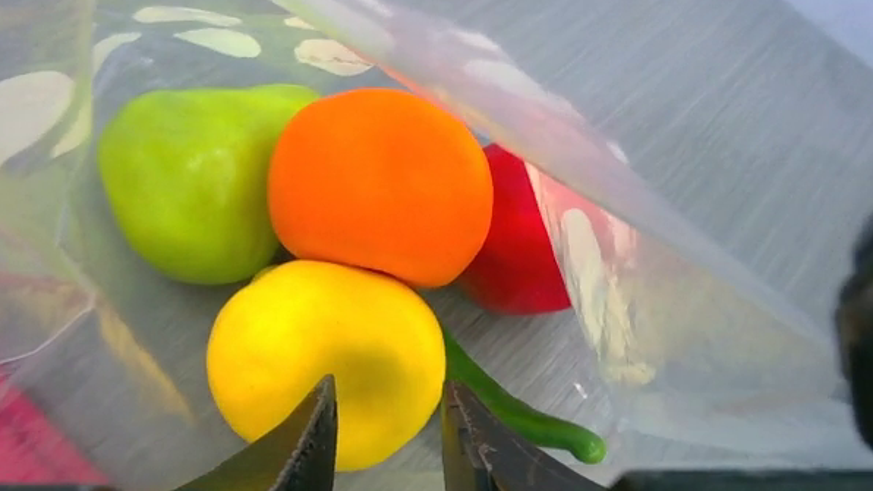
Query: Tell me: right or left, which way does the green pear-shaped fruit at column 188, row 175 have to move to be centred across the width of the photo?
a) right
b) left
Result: a
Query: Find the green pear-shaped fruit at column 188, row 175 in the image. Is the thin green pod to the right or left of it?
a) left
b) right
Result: b
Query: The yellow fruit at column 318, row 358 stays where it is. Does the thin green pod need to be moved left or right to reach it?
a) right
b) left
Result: b
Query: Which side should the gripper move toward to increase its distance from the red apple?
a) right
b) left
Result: b
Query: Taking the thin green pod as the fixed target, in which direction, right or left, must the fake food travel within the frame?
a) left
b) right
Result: b
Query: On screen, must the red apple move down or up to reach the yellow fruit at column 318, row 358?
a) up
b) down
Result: b
